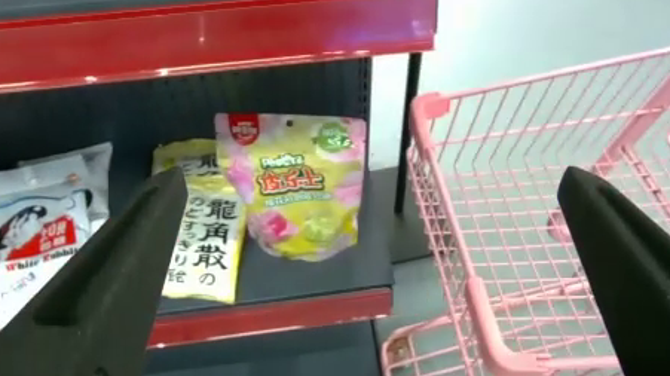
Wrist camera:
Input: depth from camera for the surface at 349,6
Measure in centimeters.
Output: 30.8 cm
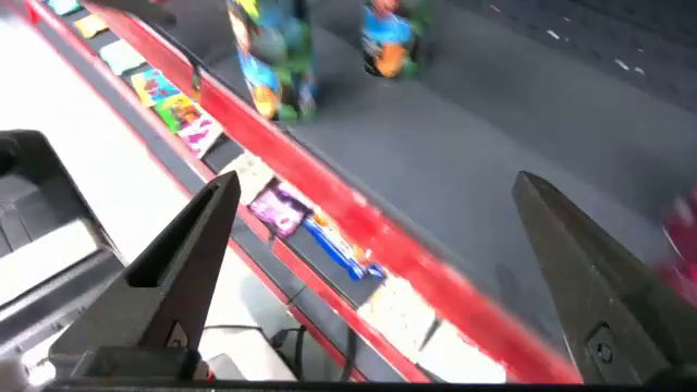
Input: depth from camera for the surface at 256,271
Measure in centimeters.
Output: 115.9 cm
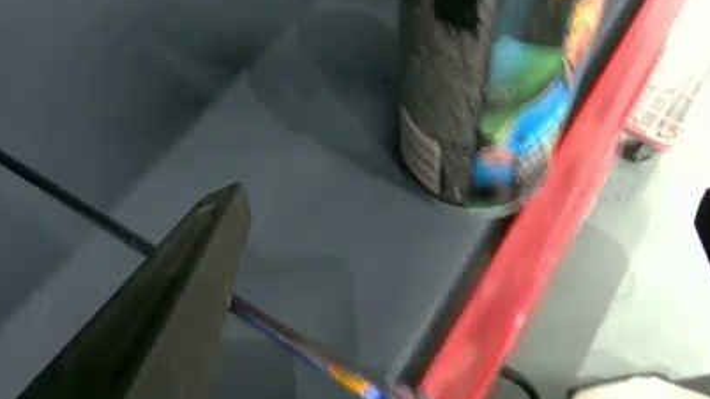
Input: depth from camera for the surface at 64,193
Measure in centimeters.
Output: 26.8 cm
